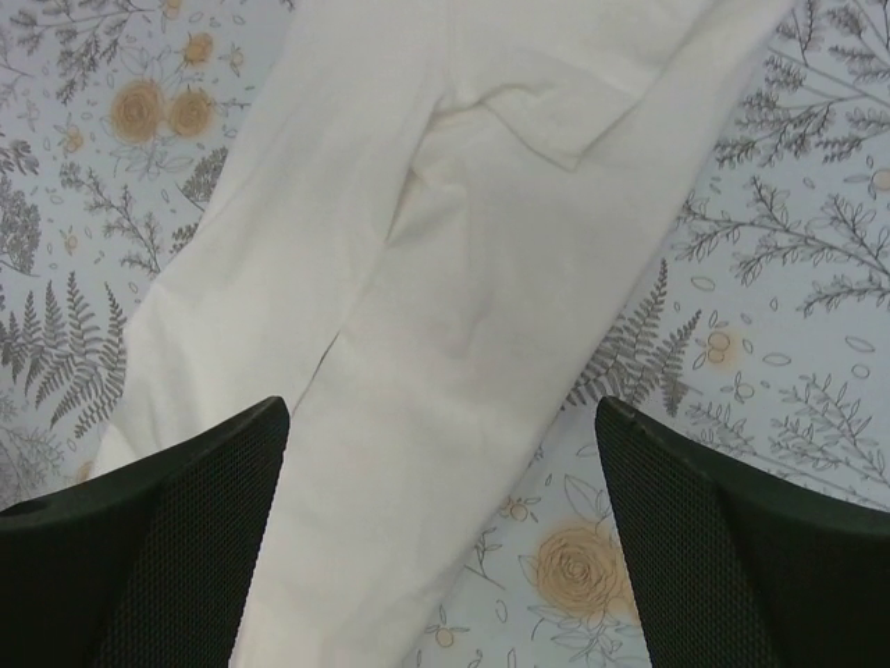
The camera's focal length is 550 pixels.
1. Give the lateral move that would center the gripper on the white cloth at (x=455, y=180).
Right by 0.6 centimeters.
2. How much does the wrist need to advance for the fingertips to be even with the white cloth at (x=455, y=180)?
[A] 7.7 centimeters
[B] 11.1 centimeters
[C] 23.1 centimeters
[D] 16.0 centimeters
[D] 16.0 centimeters
